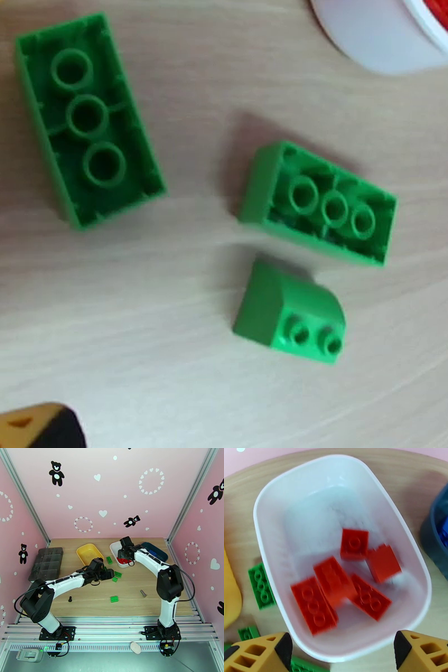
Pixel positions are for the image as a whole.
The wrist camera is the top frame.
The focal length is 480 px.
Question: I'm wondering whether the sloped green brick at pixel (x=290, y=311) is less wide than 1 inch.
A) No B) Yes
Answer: A) No

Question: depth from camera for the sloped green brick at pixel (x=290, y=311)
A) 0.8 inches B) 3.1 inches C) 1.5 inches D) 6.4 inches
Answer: D) 6.4 inches

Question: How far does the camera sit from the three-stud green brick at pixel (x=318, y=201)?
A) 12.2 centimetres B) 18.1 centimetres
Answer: B) 18.1 centimetres

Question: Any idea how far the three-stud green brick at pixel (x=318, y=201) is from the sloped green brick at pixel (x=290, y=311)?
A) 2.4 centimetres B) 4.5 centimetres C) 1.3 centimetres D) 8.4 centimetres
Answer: B) 4.5 centimetres

